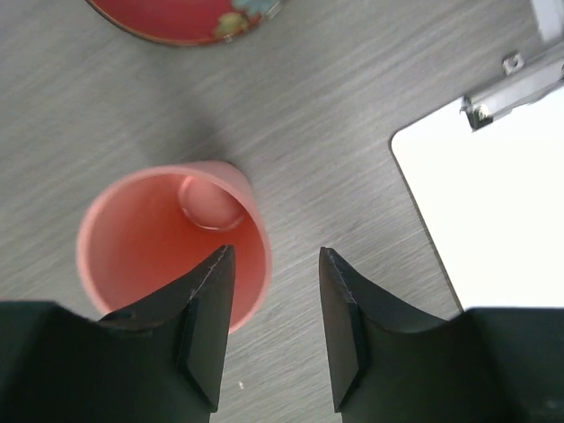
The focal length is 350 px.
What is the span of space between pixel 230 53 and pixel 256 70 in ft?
0.072

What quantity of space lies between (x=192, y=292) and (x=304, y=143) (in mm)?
201

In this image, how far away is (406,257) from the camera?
11.97 inches

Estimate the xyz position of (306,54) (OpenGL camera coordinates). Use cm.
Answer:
(1.8, 11.4, -25.5)

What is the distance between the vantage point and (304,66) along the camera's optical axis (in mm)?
257

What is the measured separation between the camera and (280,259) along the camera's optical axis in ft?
0.978

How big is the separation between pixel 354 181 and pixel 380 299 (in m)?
0.204

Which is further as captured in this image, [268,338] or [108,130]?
[268,338]

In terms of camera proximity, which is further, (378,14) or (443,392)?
(378,14)

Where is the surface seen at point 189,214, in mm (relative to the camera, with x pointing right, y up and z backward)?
(-74, -2, -281)

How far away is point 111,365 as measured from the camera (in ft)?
0.157

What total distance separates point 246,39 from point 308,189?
12.0 centimetres

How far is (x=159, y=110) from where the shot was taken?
0.855 ft

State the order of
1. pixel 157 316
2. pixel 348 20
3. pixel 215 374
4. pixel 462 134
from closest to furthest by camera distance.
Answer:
pixel 157 316 → pixel 215 374 → pixel 348 20 → pixel 462 134

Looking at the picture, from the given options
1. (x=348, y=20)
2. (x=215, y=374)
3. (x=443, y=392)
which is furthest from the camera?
(x=348, y=20)

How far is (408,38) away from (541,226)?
197 mm

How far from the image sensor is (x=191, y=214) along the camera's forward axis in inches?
11.09

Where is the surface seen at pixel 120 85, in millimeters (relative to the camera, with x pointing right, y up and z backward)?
(-118, 92, -255)

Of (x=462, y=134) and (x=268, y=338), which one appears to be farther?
(x=268, y=338)

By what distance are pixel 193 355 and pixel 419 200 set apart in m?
0.252

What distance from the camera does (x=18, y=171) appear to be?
267 mm

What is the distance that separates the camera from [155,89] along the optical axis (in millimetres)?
256

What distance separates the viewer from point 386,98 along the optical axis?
0.266 metres
